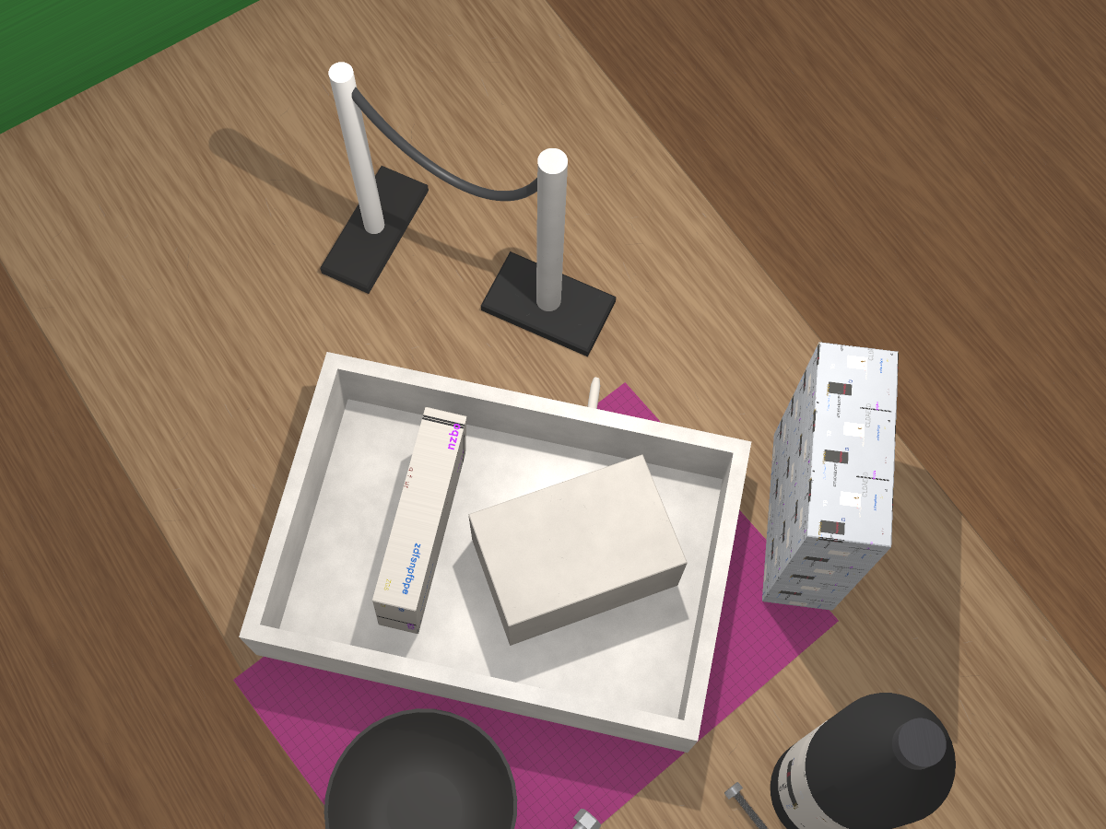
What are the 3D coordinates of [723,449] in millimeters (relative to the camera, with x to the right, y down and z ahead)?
(147, 31, 1167)

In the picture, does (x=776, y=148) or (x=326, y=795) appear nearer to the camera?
(x=326, y=795)

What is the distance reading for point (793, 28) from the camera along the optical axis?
2.30 metres

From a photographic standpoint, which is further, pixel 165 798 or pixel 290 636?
pixel 165 798

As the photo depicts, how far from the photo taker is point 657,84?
2257 millimetres

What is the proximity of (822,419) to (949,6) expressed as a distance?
1.54 meters

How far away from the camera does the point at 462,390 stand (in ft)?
3.88

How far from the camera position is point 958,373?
207.7 cm

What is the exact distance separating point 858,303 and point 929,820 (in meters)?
1.12

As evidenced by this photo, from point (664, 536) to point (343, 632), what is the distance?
0.960 feet

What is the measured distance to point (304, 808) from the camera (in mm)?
1832

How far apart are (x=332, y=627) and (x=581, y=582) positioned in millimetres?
230

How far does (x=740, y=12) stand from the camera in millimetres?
2312

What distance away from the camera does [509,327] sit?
1287 millimetres

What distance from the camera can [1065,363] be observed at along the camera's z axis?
2086 mm

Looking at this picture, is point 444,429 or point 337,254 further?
point 337,254

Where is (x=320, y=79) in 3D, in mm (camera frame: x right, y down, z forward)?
(-238, -342, 1384)
